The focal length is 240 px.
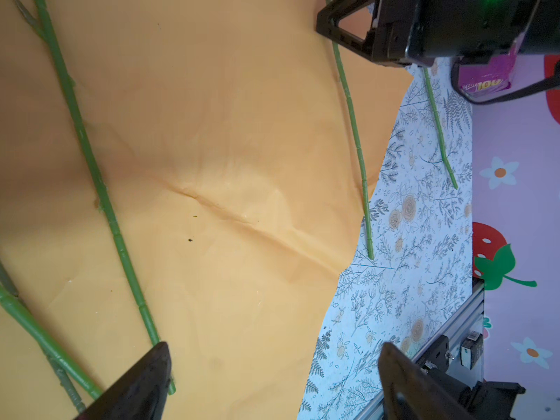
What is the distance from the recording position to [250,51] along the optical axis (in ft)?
0.67

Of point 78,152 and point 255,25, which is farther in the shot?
point 255,25

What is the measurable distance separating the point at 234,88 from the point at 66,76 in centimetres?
10.7

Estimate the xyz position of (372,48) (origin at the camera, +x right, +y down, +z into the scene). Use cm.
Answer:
(6.5, -10.5, 16.9)

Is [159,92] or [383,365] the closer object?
[383,365]

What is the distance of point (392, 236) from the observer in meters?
0.34

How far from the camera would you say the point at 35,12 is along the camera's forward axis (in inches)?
5.19

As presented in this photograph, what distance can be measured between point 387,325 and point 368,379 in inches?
3.00

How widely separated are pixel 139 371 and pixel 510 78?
587 millimetres

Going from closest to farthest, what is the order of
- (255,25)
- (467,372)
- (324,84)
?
(255,25), (324,84), (467,372)

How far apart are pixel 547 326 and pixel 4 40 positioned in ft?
2.75

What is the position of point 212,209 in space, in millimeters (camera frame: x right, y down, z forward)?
(-55, 0, 191)

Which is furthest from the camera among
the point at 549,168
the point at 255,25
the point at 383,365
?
the point at 549,168

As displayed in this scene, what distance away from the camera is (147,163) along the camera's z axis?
0.540 feet

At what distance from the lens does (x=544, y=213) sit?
452 millimetres

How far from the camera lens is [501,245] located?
20.26 inches

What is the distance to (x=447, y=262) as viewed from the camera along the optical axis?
0.44 meters

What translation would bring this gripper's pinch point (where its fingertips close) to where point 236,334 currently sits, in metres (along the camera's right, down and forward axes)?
(-0.038, 0.051, 0.116)

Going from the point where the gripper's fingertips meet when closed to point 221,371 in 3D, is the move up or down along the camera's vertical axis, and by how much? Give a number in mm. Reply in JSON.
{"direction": "down", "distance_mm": 80}

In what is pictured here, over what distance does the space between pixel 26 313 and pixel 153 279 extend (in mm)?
67

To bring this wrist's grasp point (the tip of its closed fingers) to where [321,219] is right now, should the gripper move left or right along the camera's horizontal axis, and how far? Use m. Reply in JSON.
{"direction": "right", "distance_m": 0.047}

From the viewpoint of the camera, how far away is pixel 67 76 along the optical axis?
13.9 cm

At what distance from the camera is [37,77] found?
133 mm

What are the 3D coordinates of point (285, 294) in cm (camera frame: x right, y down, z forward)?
(0.5, 8.1, 23.6)

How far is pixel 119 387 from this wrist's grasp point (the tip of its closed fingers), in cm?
5.2

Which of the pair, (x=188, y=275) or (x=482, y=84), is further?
(x=482, y=84)

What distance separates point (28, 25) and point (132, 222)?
114 mm
